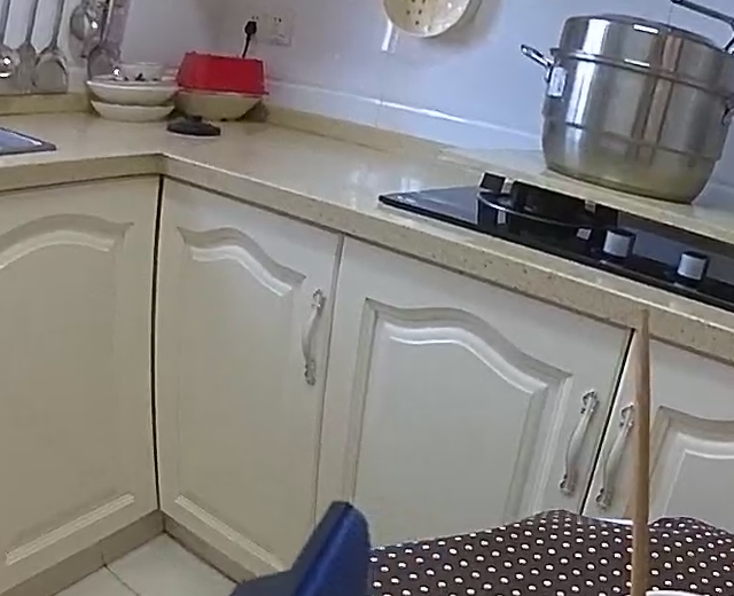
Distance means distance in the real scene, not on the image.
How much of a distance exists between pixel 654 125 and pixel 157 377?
957 millimetres

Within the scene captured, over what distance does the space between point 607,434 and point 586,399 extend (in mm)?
49

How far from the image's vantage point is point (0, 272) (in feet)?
3.15

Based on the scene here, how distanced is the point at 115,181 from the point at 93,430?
1.424 ft

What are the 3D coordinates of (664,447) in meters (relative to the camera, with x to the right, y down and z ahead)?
(0.334, 0.172, 0.740)

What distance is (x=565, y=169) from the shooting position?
0.97 m

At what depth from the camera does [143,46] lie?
5.422 ft

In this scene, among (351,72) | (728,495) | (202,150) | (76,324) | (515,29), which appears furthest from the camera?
(351,72)

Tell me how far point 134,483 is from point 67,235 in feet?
1.73

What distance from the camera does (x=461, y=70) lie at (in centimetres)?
144.6

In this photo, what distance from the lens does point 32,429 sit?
108.0 cm

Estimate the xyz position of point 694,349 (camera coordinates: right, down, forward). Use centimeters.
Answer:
(34.9, 5.4, 69.7)

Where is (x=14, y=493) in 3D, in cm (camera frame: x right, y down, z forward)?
(-62.3, 31.0, 106.8)

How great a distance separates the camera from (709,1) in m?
1.11

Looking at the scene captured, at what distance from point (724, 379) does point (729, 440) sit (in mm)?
73

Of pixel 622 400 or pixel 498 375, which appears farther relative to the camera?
pixel 498 375

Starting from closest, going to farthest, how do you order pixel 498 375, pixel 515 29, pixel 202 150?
pixel 498 375 → pixel 202 150 → pixel 515 29

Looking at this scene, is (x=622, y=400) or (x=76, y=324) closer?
(x=622, y=400)

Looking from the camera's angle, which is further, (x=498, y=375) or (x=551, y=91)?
(x=551, y=91)

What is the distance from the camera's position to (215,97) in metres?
1.58

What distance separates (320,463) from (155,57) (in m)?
1.17

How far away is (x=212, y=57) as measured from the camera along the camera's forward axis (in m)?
1.61

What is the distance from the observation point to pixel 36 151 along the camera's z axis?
1038mm
